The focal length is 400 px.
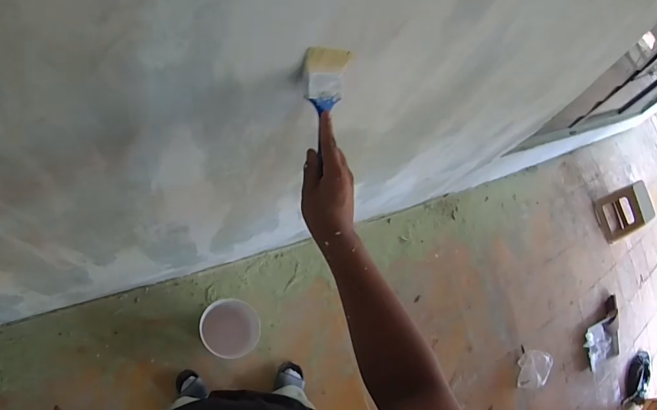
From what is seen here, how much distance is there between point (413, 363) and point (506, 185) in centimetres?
200.7

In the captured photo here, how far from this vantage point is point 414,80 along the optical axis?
2.085 ft

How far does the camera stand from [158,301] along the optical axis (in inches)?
53.81

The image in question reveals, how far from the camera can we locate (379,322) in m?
0.444

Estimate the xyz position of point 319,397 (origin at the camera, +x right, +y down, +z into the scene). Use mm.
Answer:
(-6, 743, 1433)

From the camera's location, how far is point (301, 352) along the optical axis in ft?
4.855

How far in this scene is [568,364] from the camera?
1.945 m

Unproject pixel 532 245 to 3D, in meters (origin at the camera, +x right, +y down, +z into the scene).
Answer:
(1.189, 0.206, 2.082)

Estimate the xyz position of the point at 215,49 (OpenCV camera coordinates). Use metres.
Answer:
(-0.112, -0.164, 0.384)

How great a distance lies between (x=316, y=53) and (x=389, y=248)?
1.353 m

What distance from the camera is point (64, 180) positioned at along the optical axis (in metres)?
0.472

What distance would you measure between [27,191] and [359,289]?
18.63 inches

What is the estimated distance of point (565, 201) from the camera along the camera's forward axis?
7.548 feet

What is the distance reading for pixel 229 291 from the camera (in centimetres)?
147.6

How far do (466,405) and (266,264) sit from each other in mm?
1210

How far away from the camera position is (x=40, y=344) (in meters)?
1.118

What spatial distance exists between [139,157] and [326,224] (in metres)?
0.281

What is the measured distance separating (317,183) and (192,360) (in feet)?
3.514
